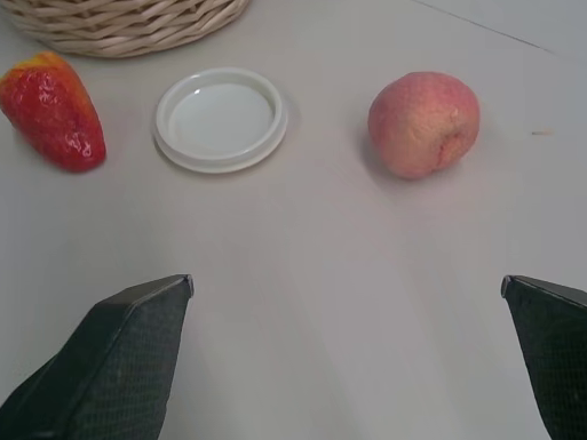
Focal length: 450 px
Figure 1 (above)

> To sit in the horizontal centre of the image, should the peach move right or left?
left
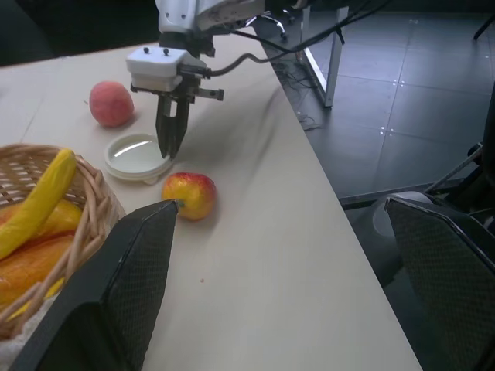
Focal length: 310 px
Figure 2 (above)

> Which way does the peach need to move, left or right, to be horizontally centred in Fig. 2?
right
